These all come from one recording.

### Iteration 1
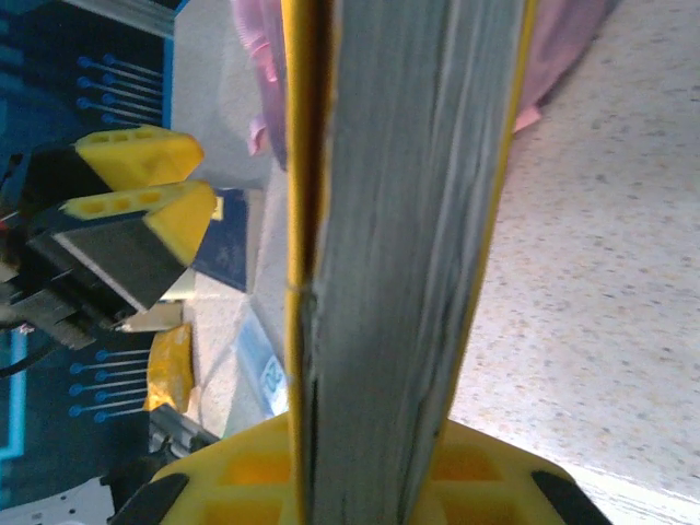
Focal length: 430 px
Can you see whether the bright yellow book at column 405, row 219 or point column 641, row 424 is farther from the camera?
point column 641, row 424
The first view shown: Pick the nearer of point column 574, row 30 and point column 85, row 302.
point column 85, row 302
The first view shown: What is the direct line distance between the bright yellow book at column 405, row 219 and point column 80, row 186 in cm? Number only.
24.8

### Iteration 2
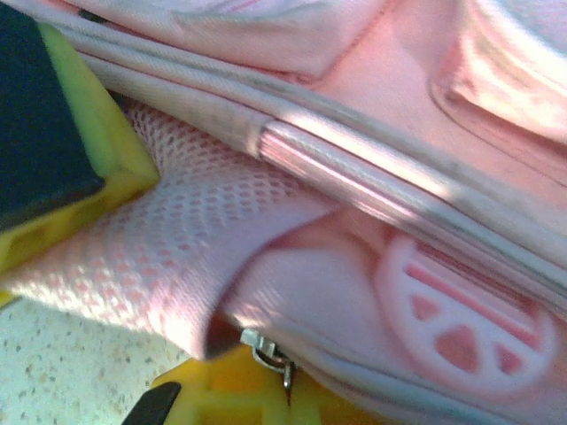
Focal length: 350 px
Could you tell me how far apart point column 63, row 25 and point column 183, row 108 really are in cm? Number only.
5.4
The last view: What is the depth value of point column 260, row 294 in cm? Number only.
6.6
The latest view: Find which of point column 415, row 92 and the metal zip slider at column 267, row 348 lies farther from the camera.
point column 415, row 92
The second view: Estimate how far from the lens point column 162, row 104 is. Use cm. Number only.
9.3
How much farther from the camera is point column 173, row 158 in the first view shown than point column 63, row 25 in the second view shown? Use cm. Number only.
14.0
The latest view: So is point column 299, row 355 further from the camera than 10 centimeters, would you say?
No
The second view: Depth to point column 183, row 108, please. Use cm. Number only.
9.1
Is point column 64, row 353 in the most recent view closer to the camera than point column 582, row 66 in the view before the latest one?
Yes
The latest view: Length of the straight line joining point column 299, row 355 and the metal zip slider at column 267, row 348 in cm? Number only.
0.9
